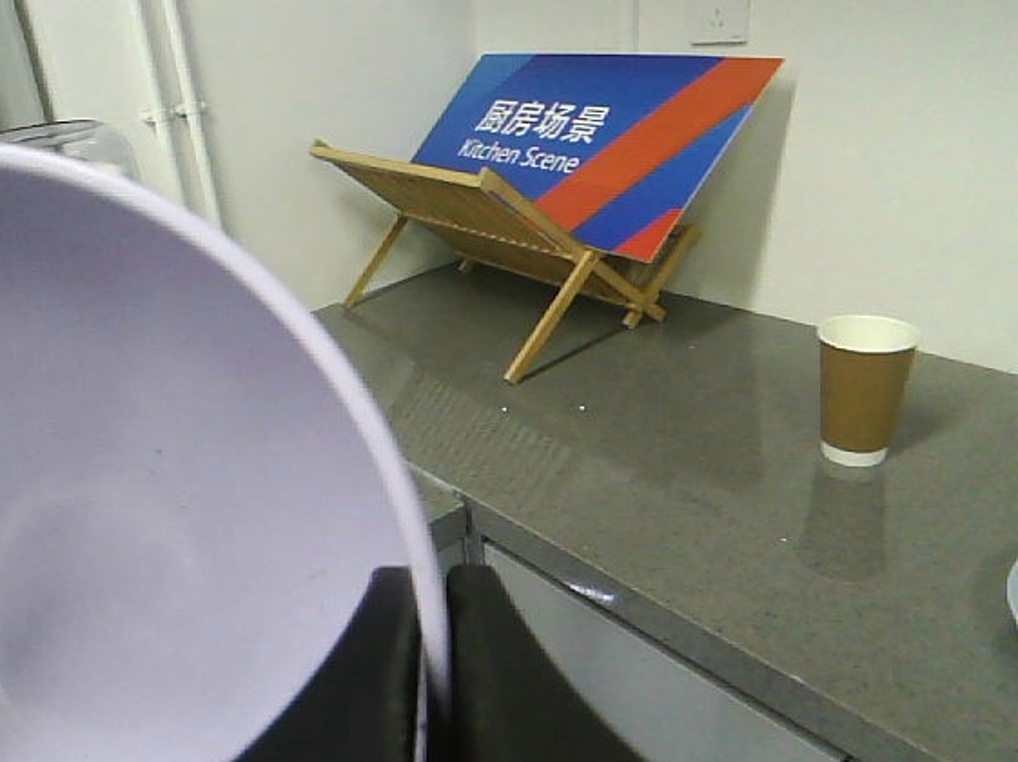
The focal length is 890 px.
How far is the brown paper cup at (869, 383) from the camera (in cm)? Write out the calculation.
Physical size: about 14.6 cm
Edges: (869, 316), (869, 465)
Apparent size = 465 - 316 = 149 px
Depth = focal length * physical size / apparent size = 890 * 14.6 / 149 = 87.2 cm
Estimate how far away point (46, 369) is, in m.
0.155
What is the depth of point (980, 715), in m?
0.599
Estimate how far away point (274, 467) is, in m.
0.155
